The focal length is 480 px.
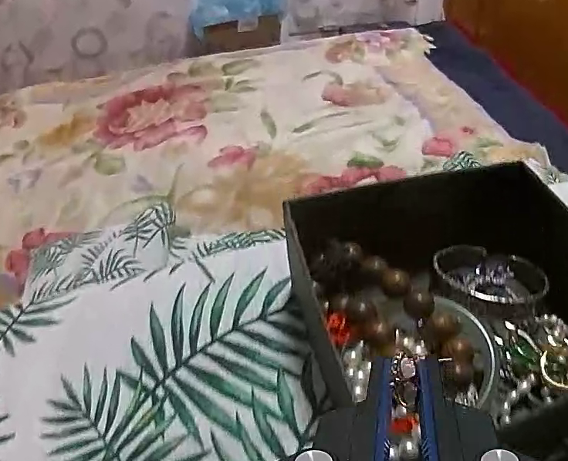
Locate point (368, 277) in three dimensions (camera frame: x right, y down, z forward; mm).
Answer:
(37, 21, 208)

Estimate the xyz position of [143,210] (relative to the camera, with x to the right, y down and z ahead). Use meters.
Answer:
(-0.232, -0.033, 0.752)

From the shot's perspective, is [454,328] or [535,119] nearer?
[454,328]

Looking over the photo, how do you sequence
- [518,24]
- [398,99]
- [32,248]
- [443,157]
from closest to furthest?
[32,248] → [443,157] → [398,99] → [518,24]

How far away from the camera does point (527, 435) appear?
0.453 feet

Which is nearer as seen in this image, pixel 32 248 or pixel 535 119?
pixel 32 248

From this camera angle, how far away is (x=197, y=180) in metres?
0.81

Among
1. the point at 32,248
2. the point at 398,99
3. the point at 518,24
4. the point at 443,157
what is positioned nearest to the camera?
the point at 32,248

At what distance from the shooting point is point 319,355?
0.20 meters

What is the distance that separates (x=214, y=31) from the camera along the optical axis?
65.97 inches

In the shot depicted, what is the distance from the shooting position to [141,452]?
7.31 inches

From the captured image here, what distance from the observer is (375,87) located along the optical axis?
1051 millimetres

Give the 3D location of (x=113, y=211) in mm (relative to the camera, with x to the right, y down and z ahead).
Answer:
(-290, -33, 765)

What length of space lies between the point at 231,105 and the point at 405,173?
1.478ft

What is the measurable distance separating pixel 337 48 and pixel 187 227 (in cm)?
76.3

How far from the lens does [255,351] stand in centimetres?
22.1

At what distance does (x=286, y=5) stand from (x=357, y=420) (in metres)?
2.03

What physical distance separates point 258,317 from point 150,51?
1.88 metres

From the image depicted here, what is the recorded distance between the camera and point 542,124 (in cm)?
89.3

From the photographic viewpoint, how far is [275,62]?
1.18 metres

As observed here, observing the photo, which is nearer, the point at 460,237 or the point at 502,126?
the point at 460,237

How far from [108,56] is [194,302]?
1871 mm

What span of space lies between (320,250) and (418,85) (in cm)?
96.0
